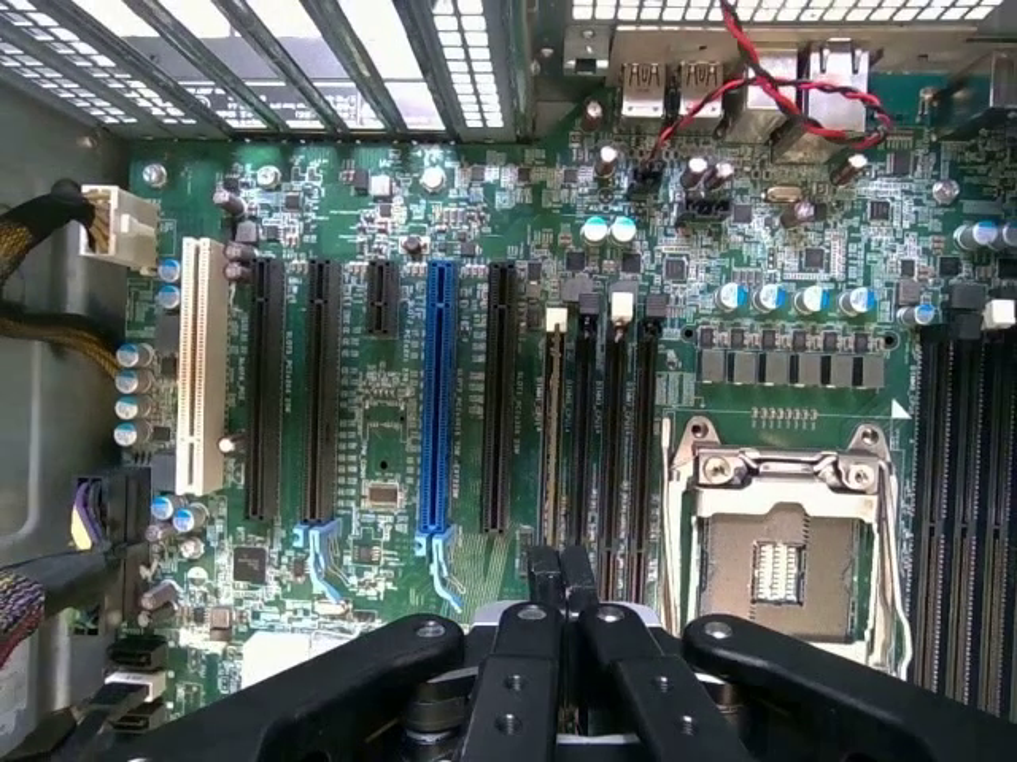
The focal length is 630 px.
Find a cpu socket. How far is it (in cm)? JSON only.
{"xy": [779, 546], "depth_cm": 20.6}
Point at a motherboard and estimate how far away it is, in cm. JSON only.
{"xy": [382, 443], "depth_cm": 21.7}
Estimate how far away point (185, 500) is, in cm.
21.9
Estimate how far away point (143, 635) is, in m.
0.22
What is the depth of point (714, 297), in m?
0.21
